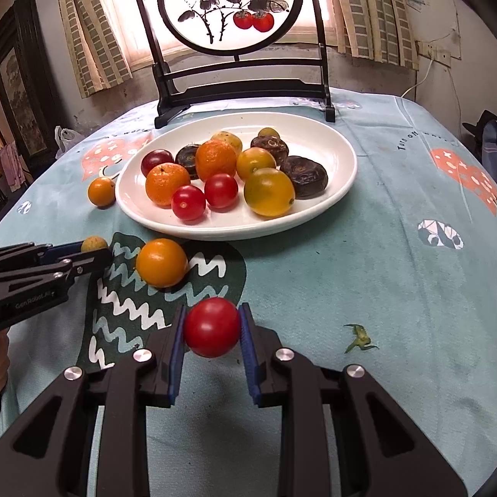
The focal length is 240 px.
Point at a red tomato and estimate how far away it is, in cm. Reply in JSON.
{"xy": [211, 326], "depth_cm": 10.0}
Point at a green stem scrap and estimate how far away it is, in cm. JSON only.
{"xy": [358, 337], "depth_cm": 11.6}
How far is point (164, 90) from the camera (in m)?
0.426
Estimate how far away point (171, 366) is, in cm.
7.5
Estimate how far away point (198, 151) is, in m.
0.214
